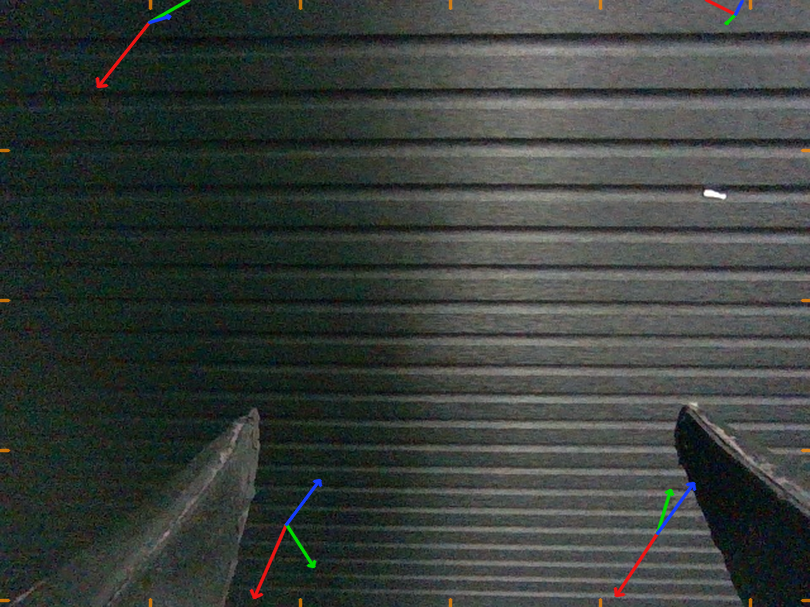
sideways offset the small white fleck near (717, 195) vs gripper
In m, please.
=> right: 0.146 m
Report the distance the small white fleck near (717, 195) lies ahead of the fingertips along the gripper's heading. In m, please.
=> 0.185 m
